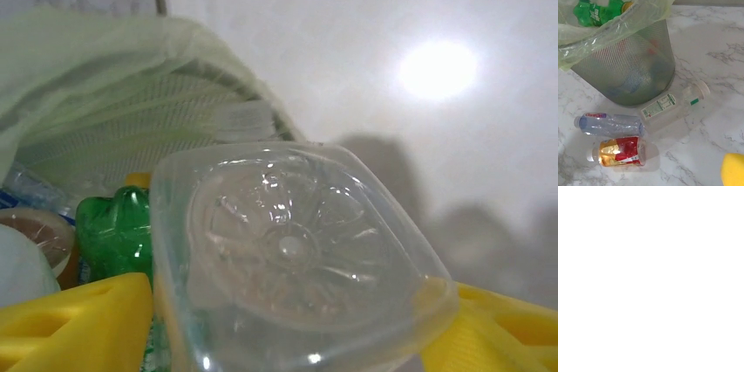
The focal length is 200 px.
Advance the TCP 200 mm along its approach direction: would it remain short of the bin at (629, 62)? yes
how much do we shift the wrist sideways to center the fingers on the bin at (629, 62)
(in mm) right: 6 mm
